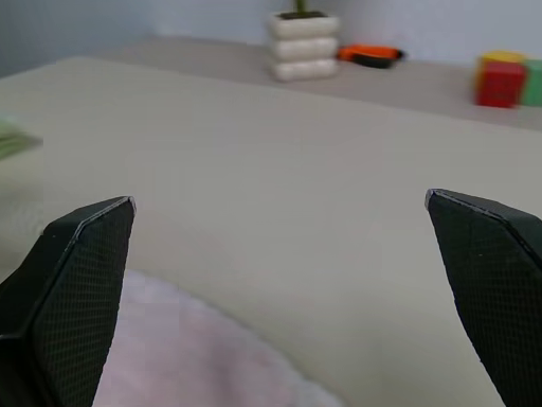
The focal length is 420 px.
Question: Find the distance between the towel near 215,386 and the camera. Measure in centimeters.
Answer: 18.4

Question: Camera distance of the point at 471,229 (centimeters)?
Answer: 8.5

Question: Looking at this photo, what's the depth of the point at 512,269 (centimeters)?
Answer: 7.2

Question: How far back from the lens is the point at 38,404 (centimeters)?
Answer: 5.9

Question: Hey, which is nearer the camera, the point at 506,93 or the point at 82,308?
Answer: point at 82,308

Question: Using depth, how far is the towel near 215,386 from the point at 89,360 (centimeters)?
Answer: 12.5

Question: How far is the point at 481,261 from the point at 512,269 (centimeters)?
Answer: 0.9

